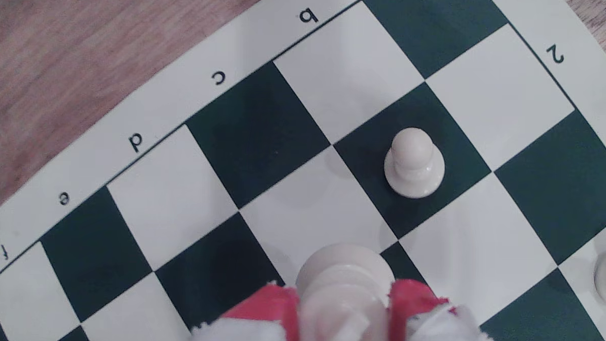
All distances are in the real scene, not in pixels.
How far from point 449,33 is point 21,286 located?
0.606 ft

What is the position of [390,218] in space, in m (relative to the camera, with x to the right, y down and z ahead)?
(0.027, 0.015, 0.196)

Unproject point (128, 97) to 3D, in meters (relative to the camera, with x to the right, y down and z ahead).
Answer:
(-0.064, -0.027, 0.222)

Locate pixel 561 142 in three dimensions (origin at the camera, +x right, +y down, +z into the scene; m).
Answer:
(0.084, -0.009, 0.190)

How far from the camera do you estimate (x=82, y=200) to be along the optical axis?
0.218m

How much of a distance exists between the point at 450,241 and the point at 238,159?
0.074m

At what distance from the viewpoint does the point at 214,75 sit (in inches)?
8.54

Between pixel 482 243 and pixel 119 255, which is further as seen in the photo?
pixel 119 255

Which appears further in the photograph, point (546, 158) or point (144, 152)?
point (144, 152)

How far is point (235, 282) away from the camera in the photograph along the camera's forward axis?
0.202m

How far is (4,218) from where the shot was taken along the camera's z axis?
0.225 m

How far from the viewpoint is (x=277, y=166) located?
0.206m

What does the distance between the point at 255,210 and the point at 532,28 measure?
11.2 centimetres

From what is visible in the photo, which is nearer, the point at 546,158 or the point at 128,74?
the point at 546,158

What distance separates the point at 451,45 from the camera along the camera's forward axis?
0.203 metres

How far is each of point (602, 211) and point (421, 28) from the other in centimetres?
8.7

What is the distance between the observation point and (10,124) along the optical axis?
23.4 centimetres

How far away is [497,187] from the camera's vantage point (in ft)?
0.627

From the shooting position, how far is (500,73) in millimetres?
198

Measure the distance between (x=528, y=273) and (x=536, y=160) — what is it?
3.6cm

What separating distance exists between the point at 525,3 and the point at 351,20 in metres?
0.062
